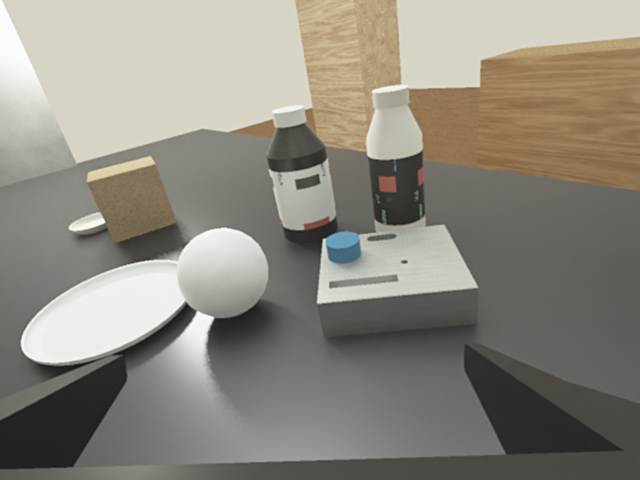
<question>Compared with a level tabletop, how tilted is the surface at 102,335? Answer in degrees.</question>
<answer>0</answer>
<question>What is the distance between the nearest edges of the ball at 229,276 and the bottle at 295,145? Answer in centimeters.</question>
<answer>7</answer>
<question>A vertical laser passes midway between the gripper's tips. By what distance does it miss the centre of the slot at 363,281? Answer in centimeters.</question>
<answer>14</answer>
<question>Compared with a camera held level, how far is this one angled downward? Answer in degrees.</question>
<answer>27</answer>
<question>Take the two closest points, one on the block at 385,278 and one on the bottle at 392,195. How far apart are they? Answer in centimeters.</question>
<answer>3</answer>
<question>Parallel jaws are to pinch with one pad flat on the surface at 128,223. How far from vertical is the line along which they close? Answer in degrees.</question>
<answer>90</answer>
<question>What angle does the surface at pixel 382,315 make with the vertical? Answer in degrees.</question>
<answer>0</answer>
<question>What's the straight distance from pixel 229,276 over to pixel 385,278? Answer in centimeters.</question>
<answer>11</answer>
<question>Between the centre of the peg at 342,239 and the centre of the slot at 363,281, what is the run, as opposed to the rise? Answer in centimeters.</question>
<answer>4</answer>
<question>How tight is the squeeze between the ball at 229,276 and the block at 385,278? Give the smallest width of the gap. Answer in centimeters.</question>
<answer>4</answer>
